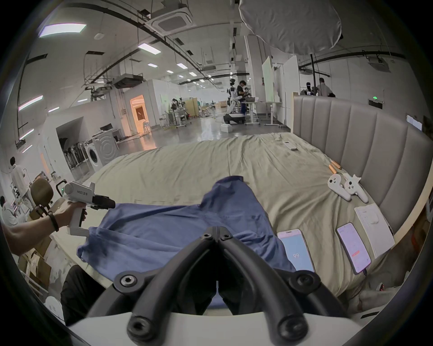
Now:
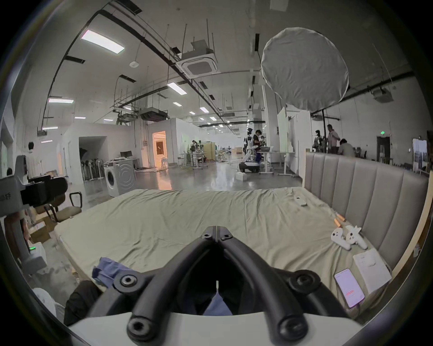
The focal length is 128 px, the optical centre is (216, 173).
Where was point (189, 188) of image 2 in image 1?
[171, 144]
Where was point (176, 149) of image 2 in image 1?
[157, 110]
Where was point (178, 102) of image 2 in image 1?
[153, 63]
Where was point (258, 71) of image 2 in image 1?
[239, 22]
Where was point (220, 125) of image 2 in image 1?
[201, 80]
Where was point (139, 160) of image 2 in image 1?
[120, 130]
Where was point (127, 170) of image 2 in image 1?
[108, 142]
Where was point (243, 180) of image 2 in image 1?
[229, 131]
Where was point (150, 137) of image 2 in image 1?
[128, 105]
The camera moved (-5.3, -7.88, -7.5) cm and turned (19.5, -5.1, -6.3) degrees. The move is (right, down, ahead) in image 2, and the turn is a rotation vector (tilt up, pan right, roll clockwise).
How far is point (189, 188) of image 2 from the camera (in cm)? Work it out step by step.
In image 1: (171, 144)
Lens distortion: small
With the camera's turn undone = (171, 144) rotated by (-19.5, 5.1, 6.3) degrees = (185, 184)
Disparity in x = 185 − 189 = -4 px, too small to triangulate
Depth ≈ 310.1 cm
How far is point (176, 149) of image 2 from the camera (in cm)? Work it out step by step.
In image 1: (157, 110)
Lens distortion: too large to triangulate
Depth ≈ 720.0 cm
